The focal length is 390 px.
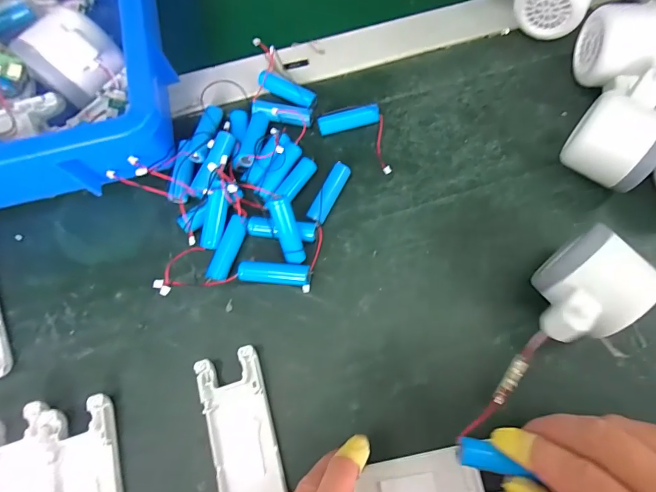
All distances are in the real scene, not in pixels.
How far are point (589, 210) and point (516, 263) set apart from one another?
77mm

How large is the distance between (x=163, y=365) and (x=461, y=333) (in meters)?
0.210

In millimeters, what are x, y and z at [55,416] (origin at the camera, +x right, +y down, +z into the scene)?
(-174, 110, 271)

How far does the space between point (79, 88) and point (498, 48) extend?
0.345m

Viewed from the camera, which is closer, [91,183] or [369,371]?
[369,371]

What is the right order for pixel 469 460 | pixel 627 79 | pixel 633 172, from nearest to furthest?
1. pixel 469 460
2. pixel 633 172
3. pixel 627 79

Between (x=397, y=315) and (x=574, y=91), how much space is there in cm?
24.9

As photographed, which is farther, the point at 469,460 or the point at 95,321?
the point at 95,321

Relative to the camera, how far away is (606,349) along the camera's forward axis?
0.246 metres

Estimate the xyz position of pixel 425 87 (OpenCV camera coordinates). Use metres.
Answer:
(0.087, -0.140, 0.332)

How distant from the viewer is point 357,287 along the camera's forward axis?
0.930 ft

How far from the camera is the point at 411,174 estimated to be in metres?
0.307

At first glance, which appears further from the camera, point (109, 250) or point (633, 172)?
point (109, 250)

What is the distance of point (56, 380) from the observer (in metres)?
0.287

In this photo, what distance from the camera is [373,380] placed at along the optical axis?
26.2 centimetres

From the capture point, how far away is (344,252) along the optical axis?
293mm

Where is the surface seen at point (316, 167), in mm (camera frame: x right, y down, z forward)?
(-8, -63, 311)

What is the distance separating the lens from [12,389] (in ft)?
0.941

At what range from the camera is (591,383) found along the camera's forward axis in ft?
0.779

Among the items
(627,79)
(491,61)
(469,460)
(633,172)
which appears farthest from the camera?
(491,61)

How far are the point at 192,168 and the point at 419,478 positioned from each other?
0.901ft

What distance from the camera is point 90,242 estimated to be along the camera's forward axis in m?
0.317

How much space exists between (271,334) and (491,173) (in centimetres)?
21.1
